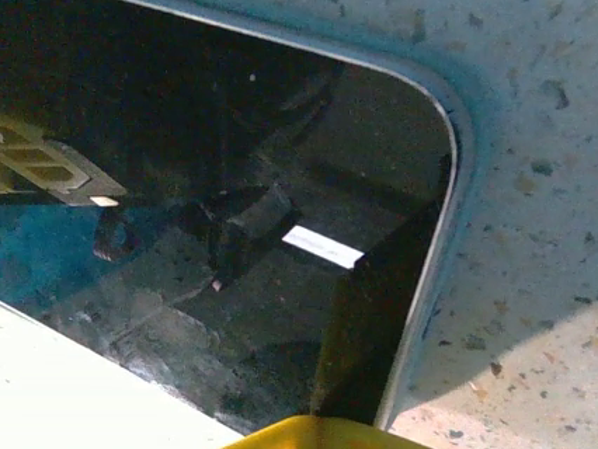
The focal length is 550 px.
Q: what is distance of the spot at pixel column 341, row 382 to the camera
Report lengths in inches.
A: 3.8 in.
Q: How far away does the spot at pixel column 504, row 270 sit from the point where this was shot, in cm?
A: 8.7 cm.
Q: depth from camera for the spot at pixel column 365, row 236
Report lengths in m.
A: 0.086 m.
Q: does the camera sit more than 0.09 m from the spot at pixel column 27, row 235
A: Yes.
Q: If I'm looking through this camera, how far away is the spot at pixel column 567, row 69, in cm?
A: 7.5 cm.
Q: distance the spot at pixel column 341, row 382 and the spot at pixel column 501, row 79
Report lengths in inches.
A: 2.2 in.
